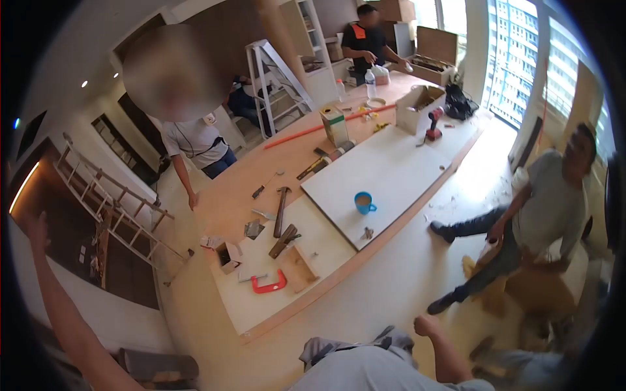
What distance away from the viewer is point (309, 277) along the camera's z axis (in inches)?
33.63

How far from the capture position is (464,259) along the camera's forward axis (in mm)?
1264

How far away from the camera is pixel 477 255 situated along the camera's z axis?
134.5 centimetres

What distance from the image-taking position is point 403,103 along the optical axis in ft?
3.558

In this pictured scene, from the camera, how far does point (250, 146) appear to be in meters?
3.177

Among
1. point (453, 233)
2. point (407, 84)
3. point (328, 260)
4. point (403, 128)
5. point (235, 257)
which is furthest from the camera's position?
point (407, 84)

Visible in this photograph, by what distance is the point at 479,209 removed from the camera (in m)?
1.551

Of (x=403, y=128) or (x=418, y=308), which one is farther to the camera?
(x=418, y=308)

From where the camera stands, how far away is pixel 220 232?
3.859 ft

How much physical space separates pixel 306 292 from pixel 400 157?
862mm

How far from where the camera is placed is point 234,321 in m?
0.816

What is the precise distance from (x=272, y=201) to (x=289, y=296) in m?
0.554

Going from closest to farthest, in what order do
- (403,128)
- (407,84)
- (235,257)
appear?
1. (235,257)
2. (403,128)
3. (407,84)

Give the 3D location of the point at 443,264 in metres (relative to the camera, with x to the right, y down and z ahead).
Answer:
(1.130, 0.549, 1.430)

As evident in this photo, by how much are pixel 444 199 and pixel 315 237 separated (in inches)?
57.16

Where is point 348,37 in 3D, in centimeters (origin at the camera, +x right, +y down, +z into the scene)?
(35.5, -169.7, 153.6)

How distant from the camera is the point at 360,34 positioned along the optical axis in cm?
141.2

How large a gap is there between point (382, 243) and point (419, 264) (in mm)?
962

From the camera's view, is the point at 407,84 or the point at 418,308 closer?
the point at 418,308

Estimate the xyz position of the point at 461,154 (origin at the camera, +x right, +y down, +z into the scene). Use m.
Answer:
(0.942, -0.306, 1.012)

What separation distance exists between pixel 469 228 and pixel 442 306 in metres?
0.627

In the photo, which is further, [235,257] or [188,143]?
[188,143]

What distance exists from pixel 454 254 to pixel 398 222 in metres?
1.039
